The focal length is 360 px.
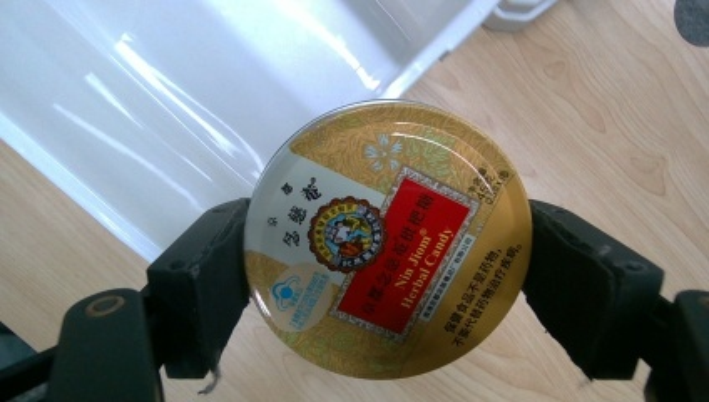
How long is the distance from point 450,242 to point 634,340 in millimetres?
35

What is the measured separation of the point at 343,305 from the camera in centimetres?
7.6

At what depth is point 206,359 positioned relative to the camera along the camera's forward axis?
65 millimetres

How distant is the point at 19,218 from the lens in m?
0.242

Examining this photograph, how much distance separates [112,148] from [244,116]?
0.090 metres

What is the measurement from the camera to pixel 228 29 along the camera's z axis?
0.761ft

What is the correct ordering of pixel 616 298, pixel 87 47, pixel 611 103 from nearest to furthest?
pixel 616 298
pixel 87 47
pixel 611 103

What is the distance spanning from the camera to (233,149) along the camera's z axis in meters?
0.243

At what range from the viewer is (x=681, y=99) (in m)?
0.253

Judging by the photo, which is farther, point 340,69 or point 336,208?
point 340,69

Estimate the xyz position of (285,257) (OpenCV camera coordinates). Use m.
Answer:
(-0.014, 0.011, 0.073)

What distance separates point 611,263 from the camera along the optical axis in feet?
0.202

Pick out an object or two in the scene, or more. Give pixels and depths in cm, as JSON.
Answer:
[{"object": "round candy tin", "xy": [387, 243], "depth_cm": 7.4}]

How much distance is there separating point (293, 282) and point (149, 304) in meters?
0.026

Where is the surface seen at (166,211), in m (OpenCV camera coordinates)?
(-0.127, 0.007, 0.246)

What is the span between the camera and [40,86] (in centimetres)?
23.2

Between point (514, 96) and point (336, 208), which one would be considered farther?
point (514, 96)

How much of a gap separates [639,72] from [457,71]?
0.421 ft
